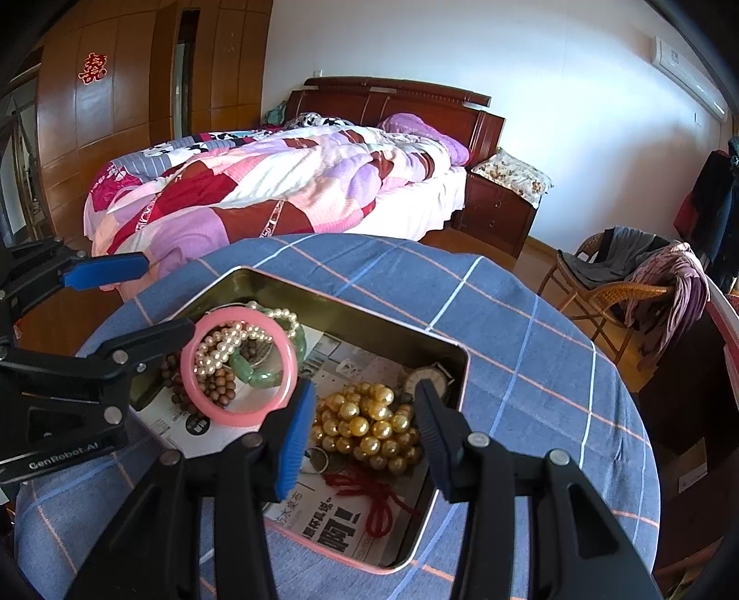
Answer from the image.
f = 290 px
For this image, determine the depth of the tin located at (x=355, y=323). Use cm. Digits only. 20.9
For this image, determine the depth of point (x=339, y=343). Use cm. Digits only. 22.8
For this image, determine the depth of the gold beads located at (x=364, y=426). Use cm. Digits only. 14.4
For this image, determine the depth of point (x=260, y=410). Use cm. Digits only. 16.8
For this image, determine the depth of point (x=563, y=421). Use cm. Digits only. 18.3
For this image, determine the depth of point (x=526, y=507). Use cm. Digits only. 13.3
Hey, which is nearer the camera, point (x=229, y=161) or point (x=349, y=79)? point (x=229, y=161)
